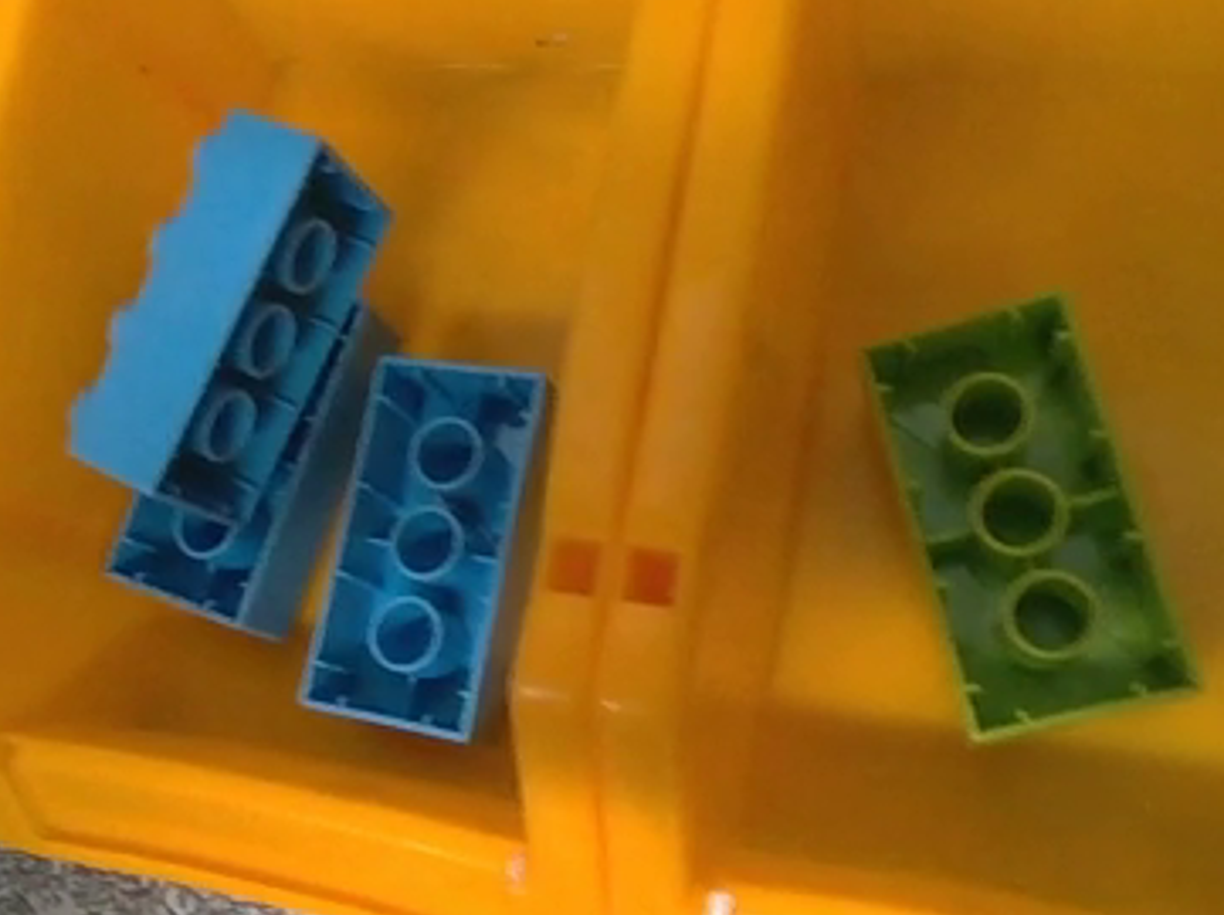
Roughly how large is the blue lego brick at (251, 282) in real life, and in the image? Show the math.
Real size: about 6.3 cm
Endpoints: (148, 493), (320, 143)
Size in pixels = sqrt((320 - 148)^2 + (493 - 143)^2) = 390 px
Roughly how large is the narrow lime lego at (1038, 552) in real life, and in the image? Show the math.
Real size: about 6.1 cm
Endpoints: (973, 321), (1084, 712)
Size in pixels = sqrt((1084 - 973)^2 + (712 - 321)^2) = 406 px
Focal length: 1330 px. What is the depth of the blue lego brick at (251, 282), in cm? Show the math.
Depth = focal length * real size / size in pixels = 1330 * 6.3 / 390 = 21.5 cm
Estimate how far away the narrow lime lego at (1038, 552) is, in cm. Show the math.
Depth = focal length * real size / size in pixels = 1330 * 6.1 / 406 = 20.0 cm
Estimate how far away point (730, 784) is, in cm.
19.9
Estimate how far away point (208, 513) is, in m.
0.228
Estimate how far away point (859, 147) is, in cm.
23.6
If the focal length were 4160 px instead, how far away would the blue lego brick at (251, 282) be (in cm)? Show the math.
Depth = focal length * real size / size in pixels = 4160 * 6.3 / 390 = 67.2 cm
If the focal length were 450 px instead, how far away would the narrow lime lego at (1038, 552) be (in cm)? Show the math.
Depth = focal length * real size / size in pixels = 450 * 6.1 / 406 = 6.8 cm
